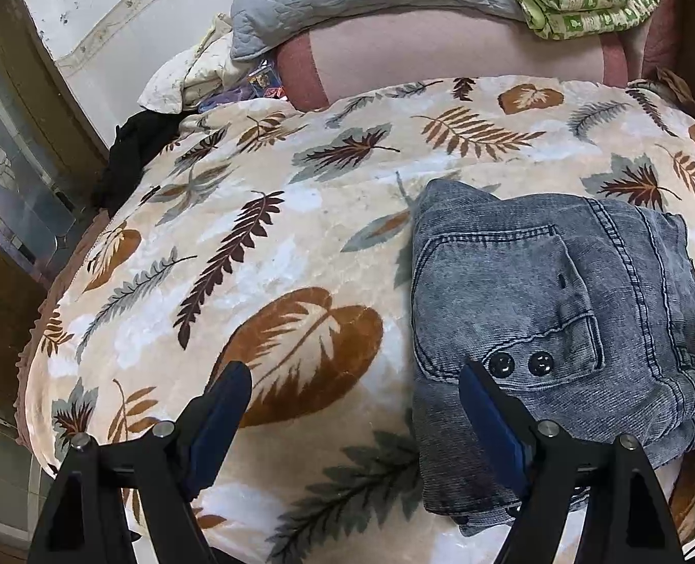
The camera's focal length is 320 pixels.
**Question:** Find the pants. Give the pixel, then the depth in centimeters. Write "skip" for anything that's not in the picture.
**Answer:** [558, 320], 14.9 cm

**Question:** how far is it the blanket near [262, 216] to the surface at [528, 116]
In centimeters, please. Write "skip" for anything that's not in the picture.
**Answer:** 40.5

